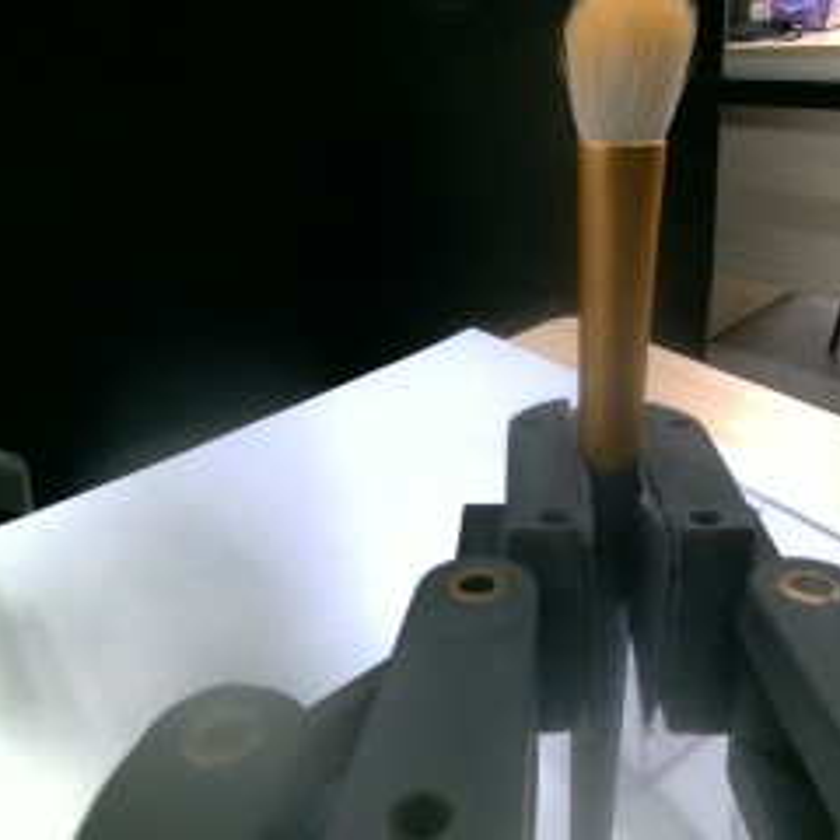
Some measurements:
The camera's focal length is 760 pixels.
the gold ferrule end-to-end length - 36 millimeters
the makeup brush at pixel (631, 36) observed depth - 69 millimeters
